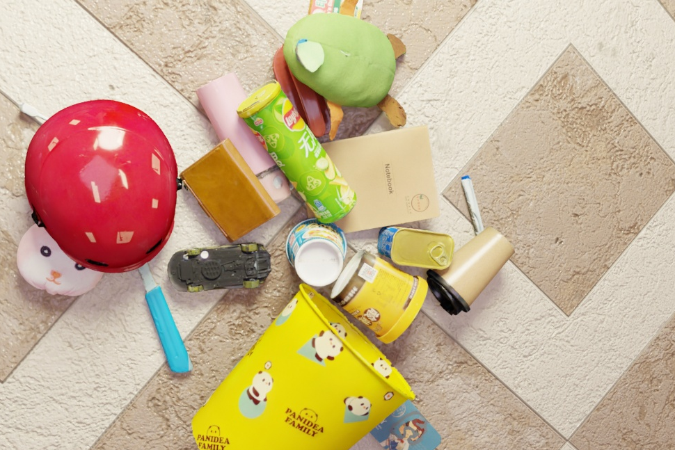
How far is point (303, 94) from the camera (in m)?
0.919
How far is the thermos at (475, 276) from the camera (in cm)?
103.6
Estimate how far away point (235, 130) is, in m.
0.918
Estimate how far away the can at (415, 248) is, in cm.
101.6
